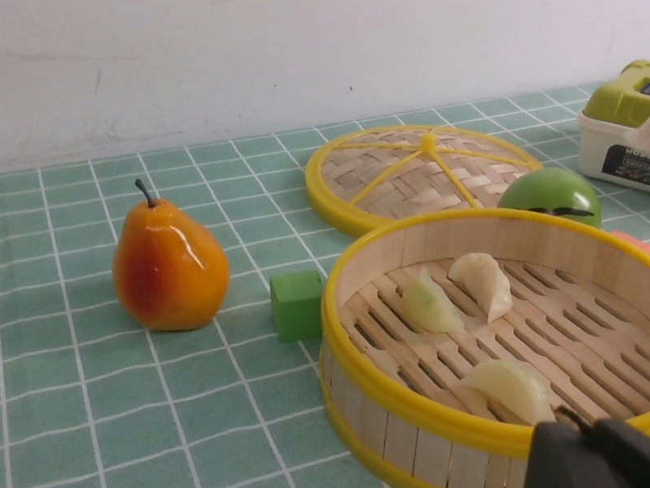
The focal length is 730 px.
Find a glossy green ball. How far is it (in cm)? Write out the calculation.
Pixel: (550, 200)
Opposite edges: (511, 184), (599, 202)
Apparent size = sqrt((599 - 511)^2 + (202 - 184)^2) = 90 px
True size ≈ 6.4 cm
Distance = focal length * true size / apparent size = 730 * 6.4 / 90 = 51.9 cm
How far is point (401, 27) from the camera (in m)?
0.78
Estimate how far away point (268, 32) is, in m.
0.73
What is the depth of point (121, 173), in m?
0.72
